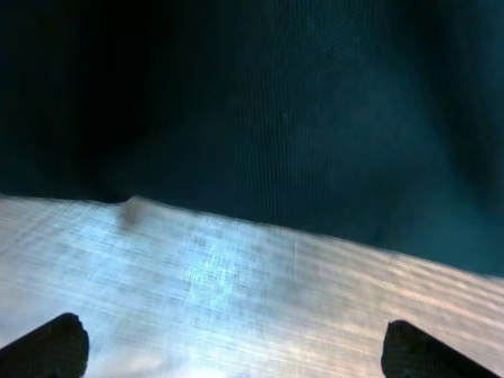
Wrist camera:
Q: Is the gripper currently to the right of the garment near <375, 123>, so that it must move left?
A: No.
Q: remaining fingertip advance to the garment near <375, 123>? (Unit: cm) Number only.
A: 3.6
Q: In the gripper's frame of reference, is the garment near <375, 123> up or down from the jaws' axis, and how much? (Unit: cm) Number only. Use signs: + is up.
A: 4.6
